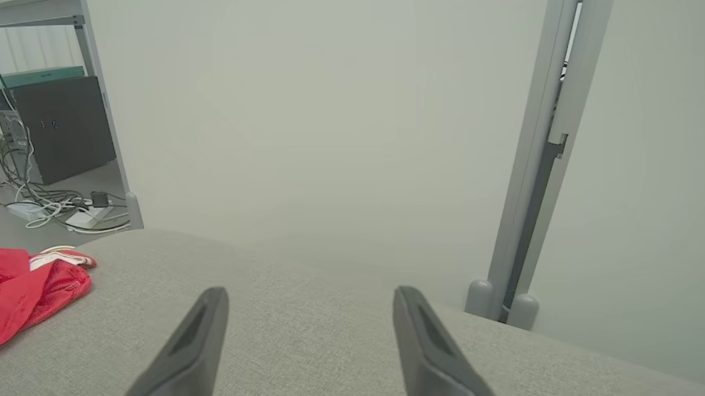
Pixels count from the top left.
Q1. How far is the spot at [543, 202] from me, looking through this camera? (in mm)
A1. 663

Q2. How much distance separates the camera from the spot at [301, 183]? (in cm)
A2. 85.9

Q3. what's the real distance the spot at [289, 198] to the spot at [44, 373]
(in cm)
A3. 61.3

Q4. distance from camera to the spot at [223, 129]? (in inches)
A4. 35.8

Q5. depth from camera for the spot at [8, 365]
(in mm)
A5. 310

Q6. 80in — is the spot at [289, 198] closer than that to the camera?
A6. Yes.

